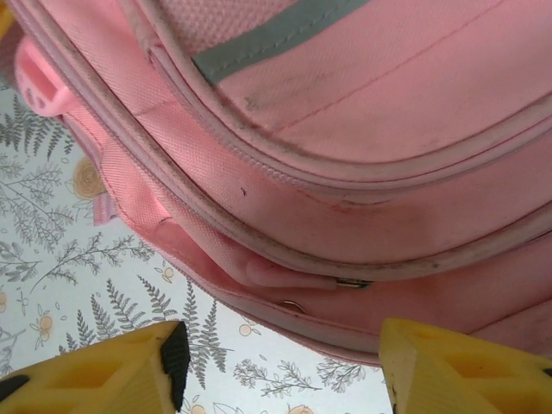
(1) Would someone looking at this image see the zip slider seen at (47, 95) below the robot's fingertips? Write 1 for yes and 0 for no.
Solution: 0
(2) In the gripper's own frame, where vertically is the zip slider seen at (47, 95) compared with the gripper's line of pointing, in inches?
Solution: Up 2.2 inches
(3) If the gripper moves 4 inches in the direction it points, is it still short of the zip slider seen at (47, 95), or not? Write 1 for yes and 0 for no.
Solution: 0
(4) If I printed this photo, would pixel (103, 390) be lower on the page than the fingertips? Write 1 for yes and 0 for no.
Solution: 1
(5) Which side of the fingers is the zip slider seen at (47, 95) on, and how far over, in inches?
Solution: Left 3.6 inches
